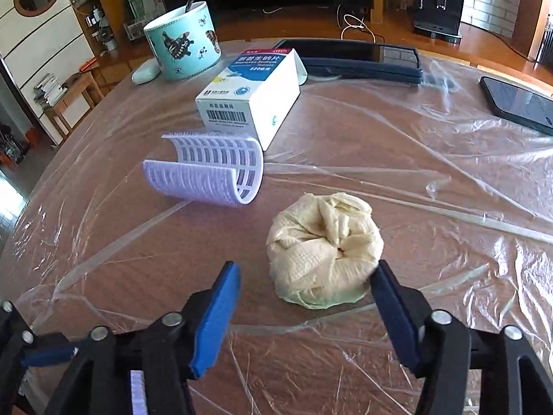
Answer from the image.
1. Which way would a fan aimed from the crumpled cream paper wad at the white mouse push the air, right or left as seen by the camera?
Left
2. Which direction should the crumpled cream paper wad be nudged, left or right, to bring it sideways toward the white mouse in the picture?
Left
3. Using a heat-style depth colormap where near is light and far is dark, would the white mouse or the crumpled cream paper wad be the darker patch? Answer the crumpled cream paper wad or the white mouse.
The white mouse
